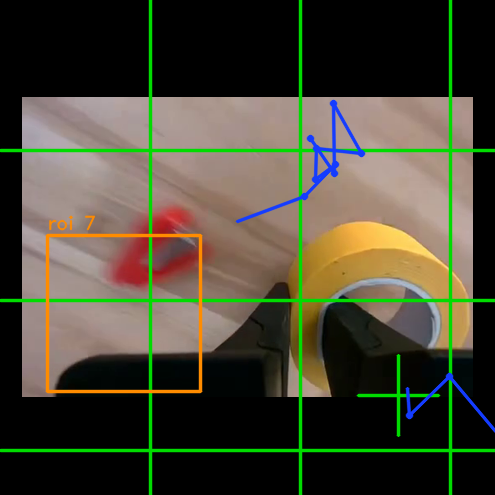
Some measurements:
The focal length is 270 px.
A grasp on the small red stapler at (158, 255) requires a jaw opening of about 2.8 cm.
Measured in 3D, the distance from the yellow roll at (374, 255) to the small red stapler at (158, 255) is 9.6 cm.
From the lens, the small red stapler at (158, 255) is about 12.5 cm away.
